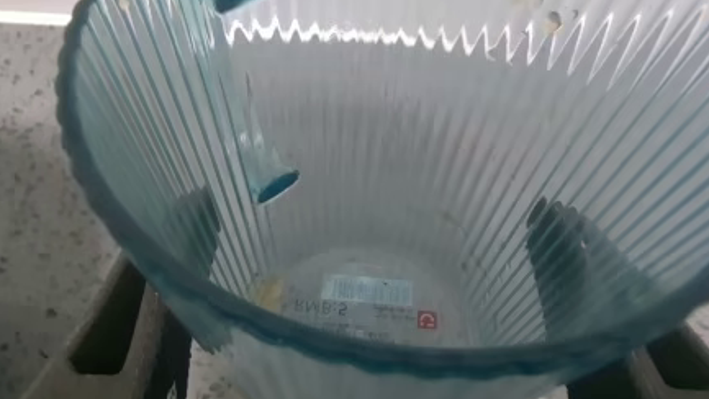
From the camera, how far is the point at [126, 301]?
About 3.4 inches.
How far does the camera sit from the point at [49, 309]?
It's about 6.7 inches away.
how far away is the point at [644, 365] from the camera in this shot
Approximately 3.2 inches.
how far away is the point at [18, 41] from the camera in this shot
Maybe 9.3 inches.
